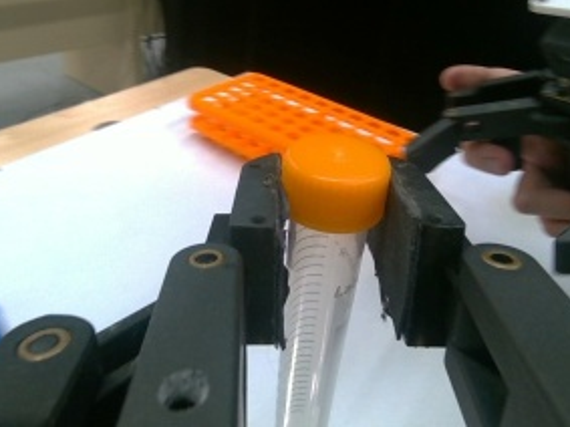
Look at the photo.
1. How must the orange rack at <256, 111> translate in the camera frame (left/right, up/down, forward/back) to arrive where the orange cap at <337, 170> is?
Right by 37 mm, then down by 74 mm, then back by 368 mm.
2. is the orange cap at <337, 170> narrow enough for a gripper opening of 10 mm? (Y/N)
N.
